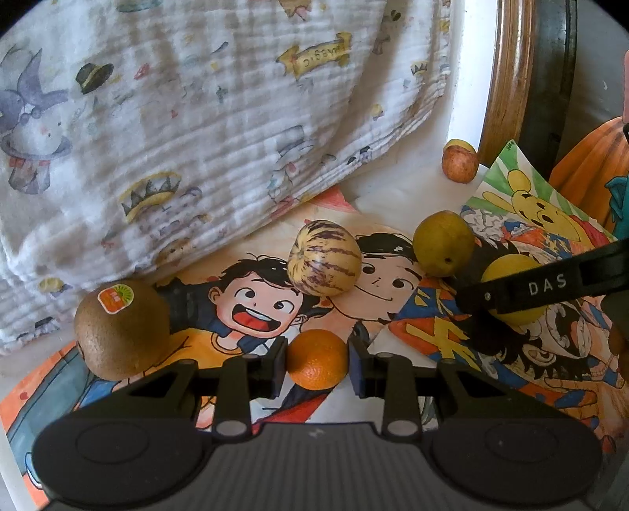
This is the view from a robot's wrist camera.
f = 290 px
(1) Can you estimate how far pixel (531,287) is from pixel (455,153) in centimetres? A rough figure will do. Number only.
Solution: 35
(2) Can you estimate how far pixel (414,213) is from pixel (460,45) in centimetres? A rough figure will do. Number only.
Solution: 39
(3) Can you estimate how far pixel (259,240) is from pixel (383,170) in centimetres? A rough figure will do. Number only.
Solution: 22
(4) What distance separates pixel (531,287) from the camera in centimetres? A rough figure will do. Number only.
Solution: 13
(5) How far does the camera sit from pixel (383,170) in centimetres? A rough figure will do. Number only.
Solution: 37
